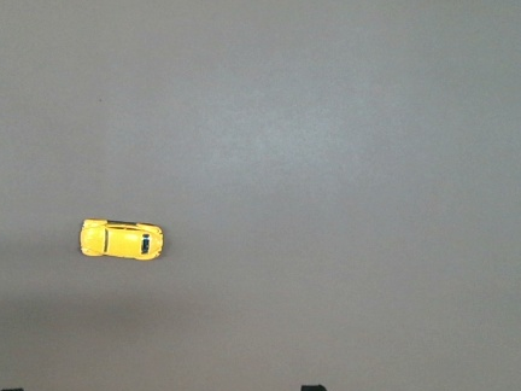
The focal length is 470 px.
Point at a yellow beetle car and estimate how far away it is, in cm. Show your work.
Position in the image: (138, 240)
Opposite edges: (81, 236), (161, 243)
Apparent size = √((161 − 81)² + (243 − 236)²) = 80 px
Real size ≈ 10.2 cm
Distance from the camera = focal length × real size ÷ apparent size = 470 × 10.2 ÷ 80 = 59.9 cm
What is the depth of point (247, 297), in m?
0.623
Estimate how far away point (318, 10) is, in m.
0.584
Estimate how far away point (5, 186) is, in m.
0.609
